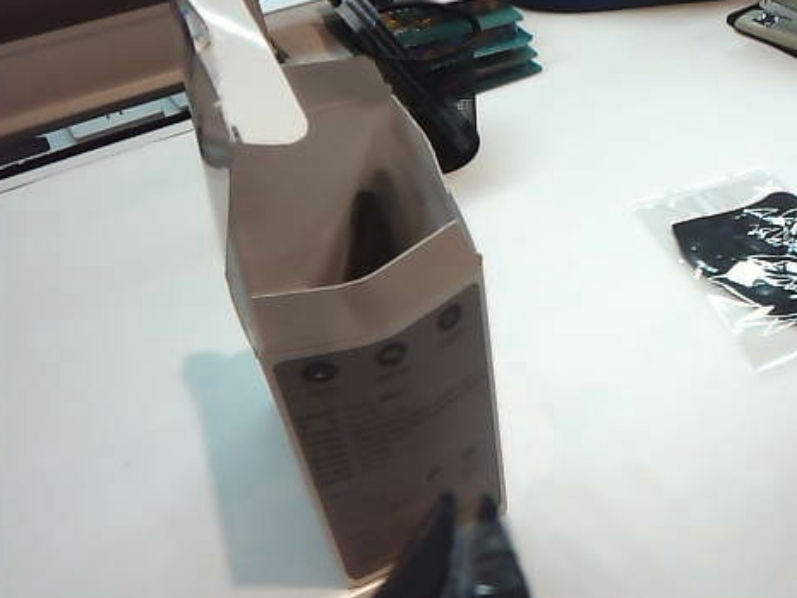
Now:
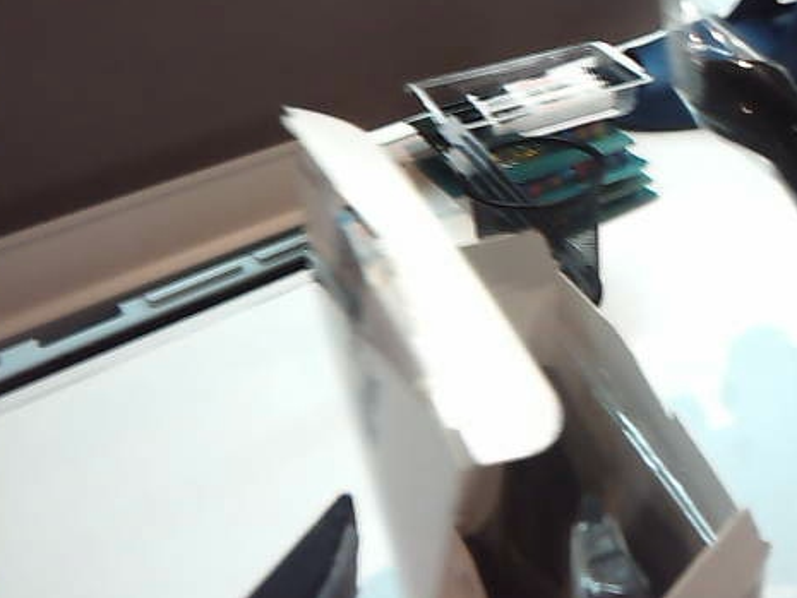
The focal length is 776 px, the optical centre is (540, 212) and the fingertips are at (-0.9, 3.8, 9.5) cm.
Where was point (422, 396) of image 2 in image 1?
[216, 115]
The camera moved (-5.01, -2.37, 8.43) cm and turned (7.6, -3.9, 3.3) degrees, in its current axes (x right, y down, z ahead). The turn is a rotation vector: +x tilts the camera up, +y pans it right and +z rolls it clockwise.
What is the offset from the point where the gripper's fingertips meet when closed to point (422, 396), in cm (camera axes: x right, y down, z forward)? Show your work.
Match in image 1: (216, 115)
Lens distortion: small
Without the rotation = (216, 115) rotated by (-7.6, 3.9, -3.3) degrees = (276, 236)
Parallax in y = 236 − 396 = -160 px
Pixels from centre = 236 − 212 = 24 px
Depth = (focal length × move down − pixels from centre × move ahead) / parallax = (776 × (-2.37) − 24 × 8.43) / (-160) = (-1839.12 − 202.32) / (-160) = -2041.44 / (-160) = 12.8 cm
Right of the camera = (x − centre x) × depth / focal length = (422 − 540) × 12.8 / 776 = -1.9 cm
Down from the camera = (y − centre y) × depth / focal length = (396 − 212) × 12.8 / 776 = 3.0 cm
From the fingertips = (right, down, depth) − fingertips = (-1.9, 3.0, 12.8) − (-0.9, 3.8, 9.5) = (-1.0, -0.8, 3.3) cm
Between the fingers? no
